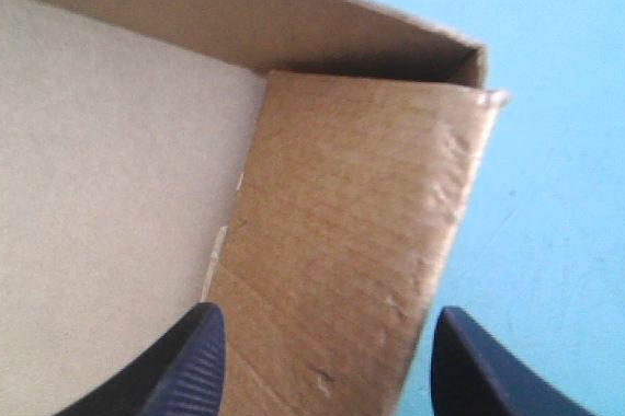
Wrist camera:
**Question:** What's the left/right, up/down, in/out move that gets the jaws onto the brown cut-board box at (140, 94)?
A: left: 7.4 centimetres, then down: 3.6 centimetres, then forward: 11.4 centimetres
B: right: 7.4 centimetres, then down: 3.6 centimetres, then forward: 11.4 centimetres
C: left: 7.4 centimetres, then up: 3.6 centimetres, then forward: 11.4 centimetres
D: right: 7.4 centimetres, then up: 3.6 centimetres, then forward: 11.4 centimetres
**Answer:** C: left: 7.4 centimetres, then up: 3.6 centimetres, then forward: 11.4 centimetres

